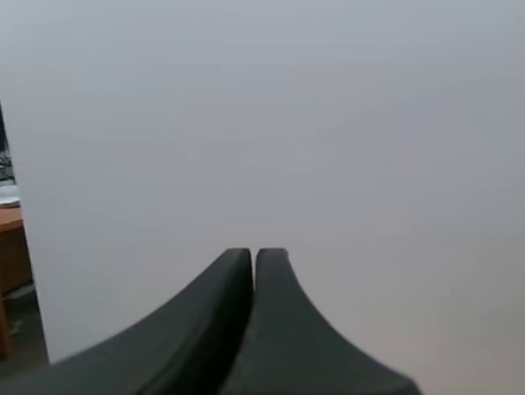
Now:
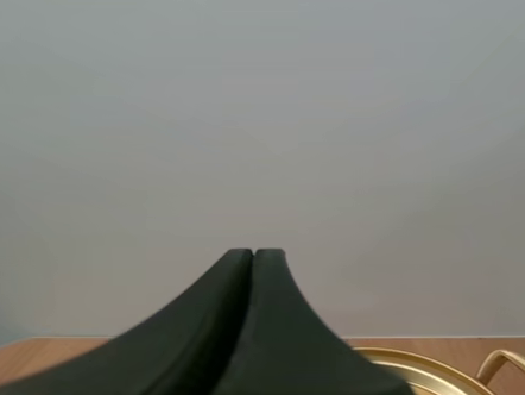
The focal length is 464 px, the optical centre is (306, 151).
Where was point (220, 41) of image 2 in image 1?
[337, 107]
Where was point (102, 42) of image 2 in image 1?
[230, 113]
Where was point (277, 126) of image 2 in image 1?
[394, 187]
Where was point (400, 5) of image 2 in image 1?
[517, 63]
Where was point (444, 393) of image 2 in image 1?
out of view
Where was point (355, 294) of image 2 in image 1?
[480, 362]
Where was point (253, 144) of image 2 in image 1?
[370, 205]
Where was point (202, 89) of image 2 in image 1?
[320, 154]
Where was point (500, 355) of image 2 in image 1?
out of view
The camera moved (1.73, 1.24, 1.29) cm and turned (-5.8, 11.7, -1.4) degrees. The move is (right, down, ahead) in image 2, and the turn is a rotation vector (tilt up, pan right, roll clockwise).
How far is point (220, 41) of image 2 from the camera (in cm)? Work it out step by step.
In image 1: (337, 107)
Lens distortion: small
With the camera's turn undone = (337, 107) rotated by (5.8, -11.7, 1.4) degrees = (243, 58)
Parallax in x = 243 - 220 = 23 px
Pixels from centre = 243 - 306 = -63 px
Depth = (focal length × move right - pixels from centre × move ahead) / parallax = (464 × 1.73 - (-63) × 1.29) / 23 = (802.72 - (-81.27)) / 23 = 883.99 / 23 = 38.4 cm
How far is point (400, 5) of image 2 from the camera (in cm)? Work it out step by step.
In image 1: (517, 63)
Lens distortion: small
With the camera's turn undone = (517, 63) rotated by (5.8, -11.7, 1.4) degrees = (417, 25)
Parallax in y = 25 - 5 = 20 px
Pixels from centre = 25 - 151 = -126 px
Depth = (focal length × move down - pixels from centre × move ahead) / parallax = (464 × 1.24 - (-126) × 1.29) / 20 = (575.36 - (-162.54)) / 20 = 737.9 / 20 = 36.9 cm
